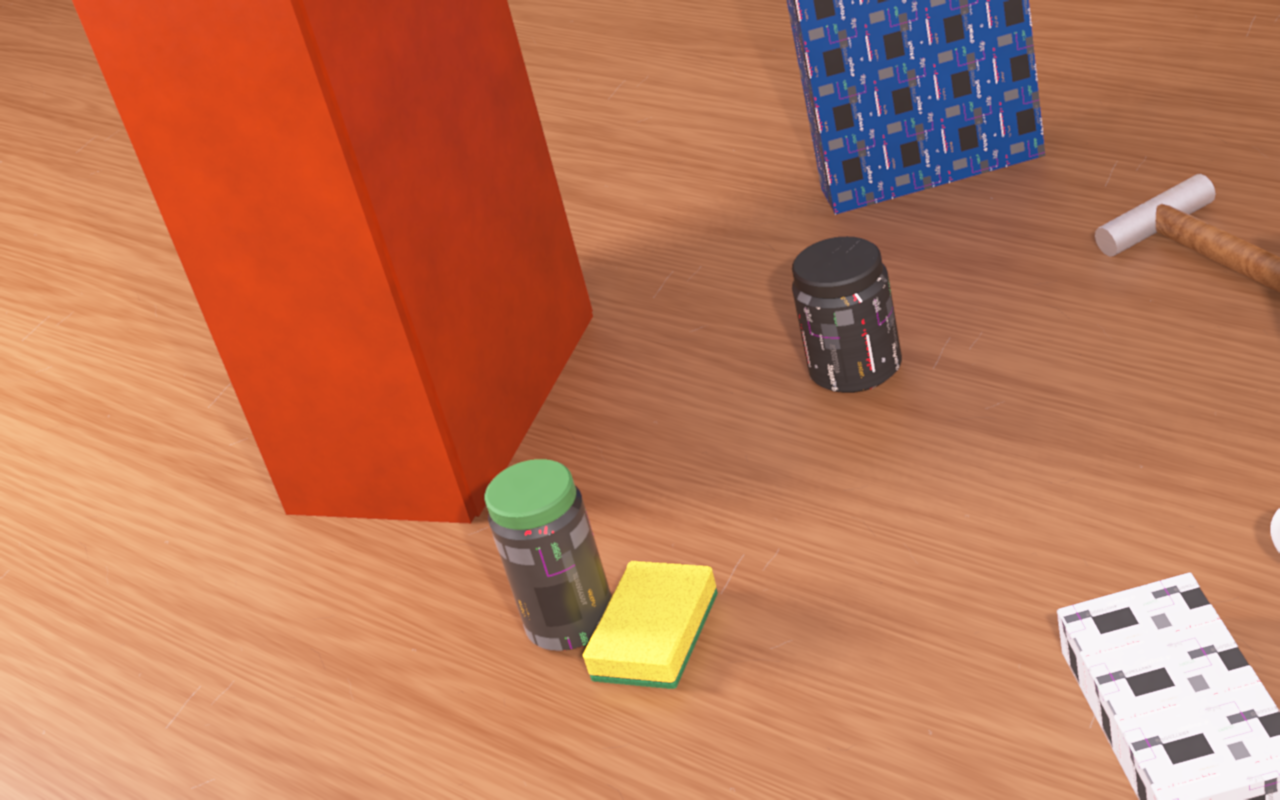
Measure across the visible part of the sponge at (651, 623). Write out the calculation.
Real size ~ 6.9 cm
Opposite edges: (608, 605), (695, 643)
Size in the image = sqrt((695 - 608)**2 + (643 - 605)**2) = 95 px
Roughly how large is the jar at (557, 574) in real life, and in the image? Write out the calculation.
Real size ~ 13.9 cm
Opposite edges: (520, 463), (581, 646)
Size in the image = sqrt((581 - 520)**2 + (646 - 463)**2) = 193 px
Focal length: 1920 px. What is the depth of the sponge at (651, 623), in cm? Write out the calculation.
Distance = focal length * real size / size in the image = 1920 * 6.9 / 95 = 139.5 cm
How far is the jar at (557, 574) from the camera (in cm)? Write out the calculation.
Distance = focal length * real size / size in the image = 1920 * 13.9 / 193 = 138.3 cm
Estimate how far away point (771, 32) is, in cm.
211.6
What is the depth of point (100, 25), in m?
1.323
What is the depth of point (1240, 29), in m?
1.894
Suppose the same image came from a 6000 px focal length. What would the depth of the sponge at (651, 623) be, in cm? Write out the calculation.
Distance = focal length * real size / size in the image = 6000 * 6.9 / 95 = 435.8 cm
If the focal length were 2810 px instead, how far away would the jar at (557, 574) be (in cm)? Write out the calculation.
Distance = focal length * real size / size in the image = 2810 * 13.9 / 193 = 202.4 cm
